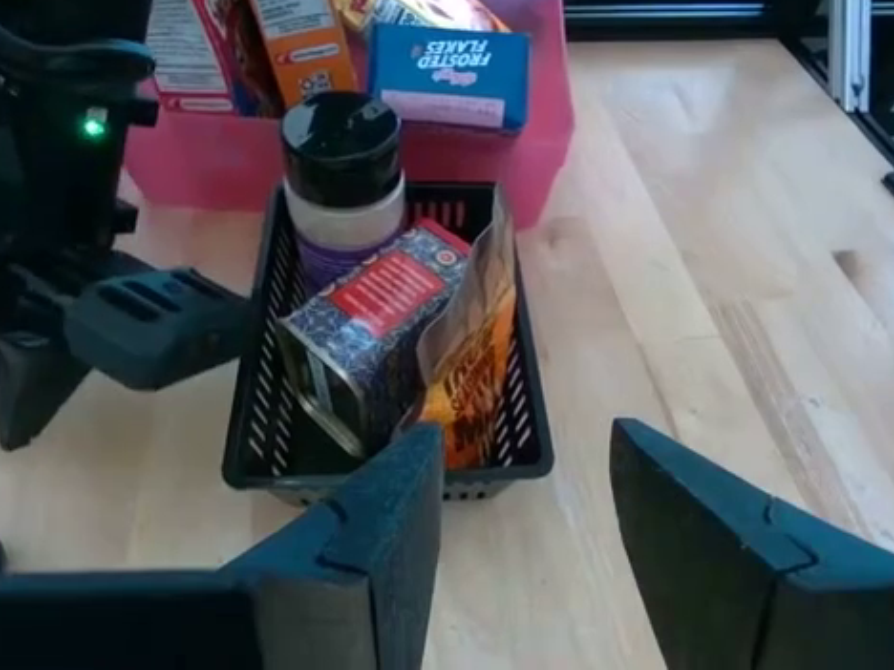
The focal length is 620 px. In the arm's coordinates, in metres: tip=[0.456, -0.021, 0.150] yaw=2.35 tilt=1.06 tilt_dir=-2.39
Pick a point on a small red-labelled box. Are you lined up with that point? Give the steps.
Small red-labelled box: at (390, 312)
Spot straight below the gripper: (471, 656)
Error right in the picture ~ -0.035 m
Error up in the picture ~ 0.100 m
Picture right, in the arm's axes = (cos(yaw), sin(yaw)) = (cos(2.35), sin(2.35)) = (-0.703, 0.711)
Picture up, in the arm's axes = (-sin(yaw), cos(yaw)) = (-0.711, -0.703)
Move = error right * picture right + error up * picture up = -0.035 * (-0.703, 0.711) + 0.100 * (-0.711, -0.703) = (-0.046, -0.095) m
Target = tip + move = (0.456, -0.021) + (-0.046, -0.095) = (0.410, -0.116) m
Length of the move = sqrt((-0.046)**2 + (-0.095)**2) = 0.106 m
Lined up (within 0.02 m)? 0.106 >= 0.02, so no
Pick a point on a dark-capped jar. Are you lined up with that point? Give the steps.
Dark-capped jar: at (342, 170)
Spot straight below the gripper: (471, 656)
Error right in the picture ~ -0.052 m
Error up in the picture ~ 0.130 m
Picture right, in the arm's axes = (cos(yaw), sin(yaw)) = (cos(2.35), sin(2.35)) = (-0.703, 0.711)
Picture up, in the arm's axes = (-sin(yaw), cos(yaw)) = (-0.711, -0.703)
Move = error right * picture right + error up * picture up = -0.052 * (-0.703, 0.711) + 0.130 * (-0.711, -0.703) = (-0.056, -0.128) m
Target = tip + move = (0.456, -0.021) + (-0.056, -0.128) = (0.400, -0.149) m
Length of the move = sqrt((-0.056)**2 + (-0.128)**2) = 0.140 m
Lined up (within 0.02 m)? 0.140 >= 0.02, so no
